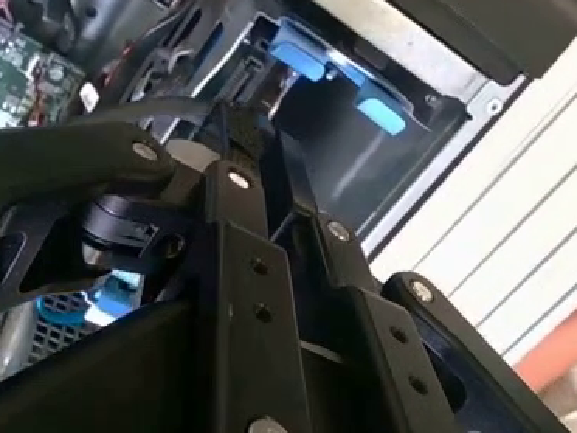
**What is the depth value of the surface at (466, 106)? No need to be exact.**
Maybe 18 centimetres.

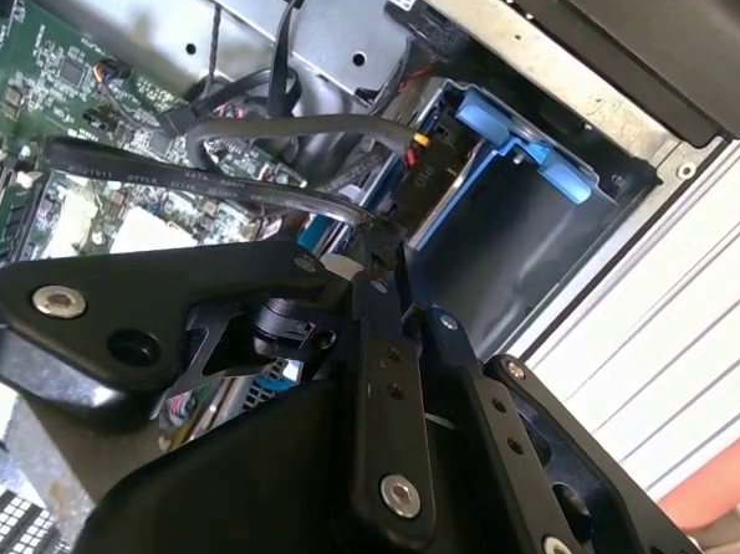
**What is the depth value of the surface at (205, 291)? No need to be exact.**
Maybe 9 centimetres.

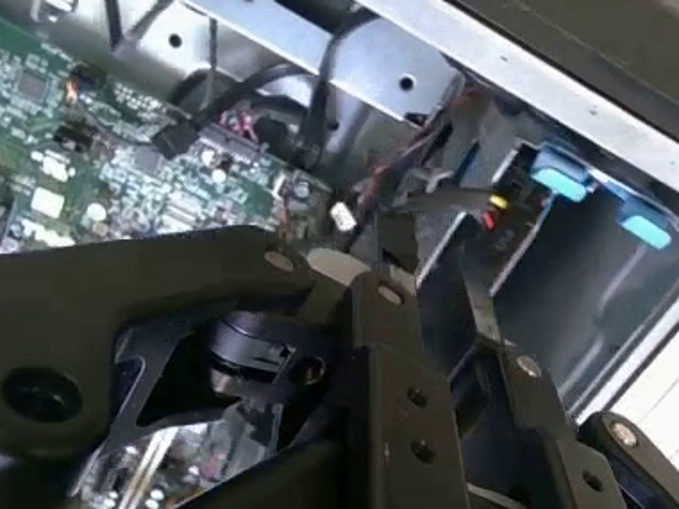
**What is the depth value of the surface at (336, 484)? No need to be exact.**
Maybe 8 centimetres.

